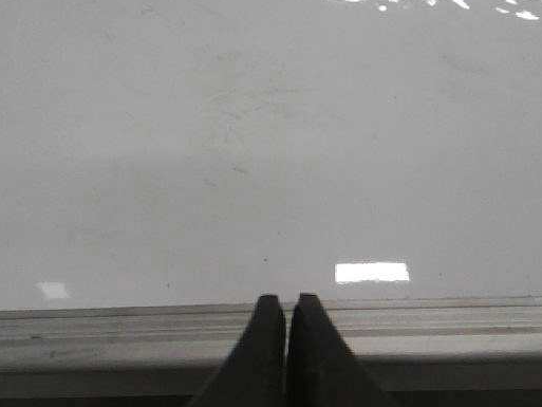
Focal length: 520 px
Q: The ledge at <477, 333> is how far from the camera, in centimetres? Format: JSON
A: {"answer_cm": 17.4}
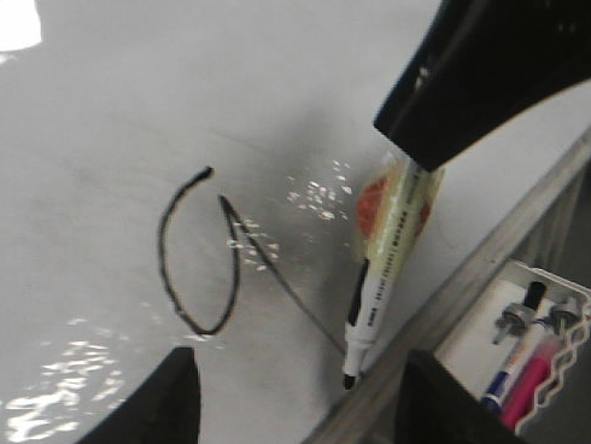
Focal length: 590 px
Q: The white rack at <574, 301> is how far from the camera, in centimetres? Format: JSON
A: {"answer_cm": 54.3}
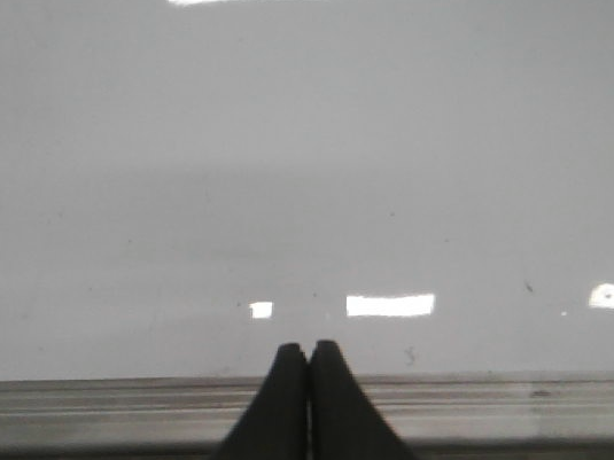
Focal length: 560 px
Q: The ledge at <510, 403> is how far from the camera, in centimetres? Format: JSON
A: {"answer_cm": 16.0}
